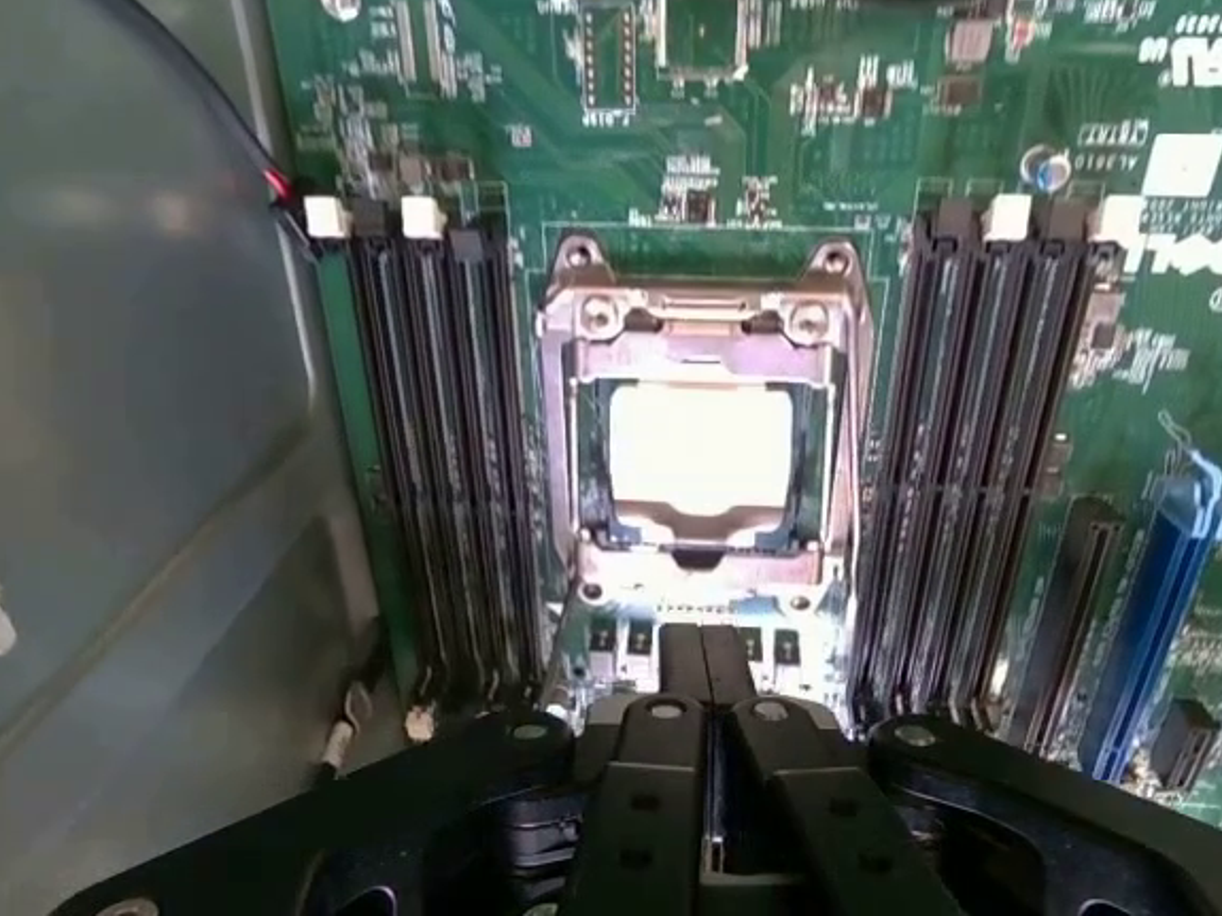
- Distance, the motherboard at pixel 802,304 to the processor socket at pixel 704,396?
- About 3 cm
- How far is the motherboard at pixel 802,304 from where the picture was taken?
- About 18 cm
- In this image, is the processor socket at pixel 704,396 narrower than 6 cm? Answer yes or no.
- No
